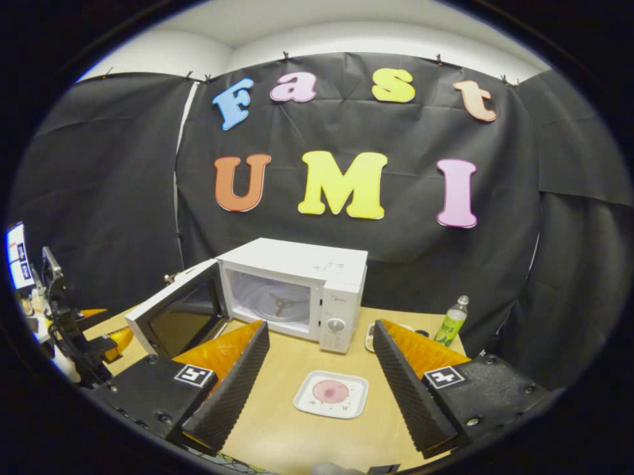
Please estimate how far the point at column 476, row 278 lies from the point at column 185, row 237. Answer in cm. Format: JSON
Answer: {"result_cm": 138.5}
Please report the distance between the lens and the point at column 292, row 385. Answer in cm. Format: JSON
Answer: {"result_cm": 37.8}
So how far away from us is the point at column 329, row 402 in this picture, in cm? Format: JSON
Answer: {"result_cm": 32.5}
